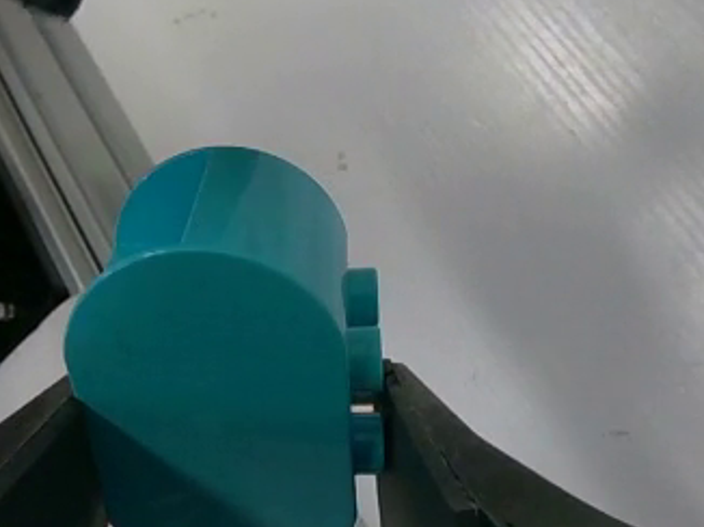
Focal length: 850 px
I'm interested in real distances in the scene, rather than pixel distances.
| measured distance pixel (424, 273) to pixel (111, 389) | 0.256 metres |
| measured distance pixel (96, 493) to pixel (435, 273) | 0.249 metres |
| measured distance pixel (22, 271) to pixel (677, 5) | 0.349 metres |
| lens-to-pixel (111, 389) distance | 0.114 metres |
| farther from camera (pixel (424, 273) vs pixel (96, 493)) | Pixel (424, 273) |
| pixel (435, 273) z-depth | 0.359 metres |
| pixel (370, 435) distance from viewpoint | 0.120 metres |
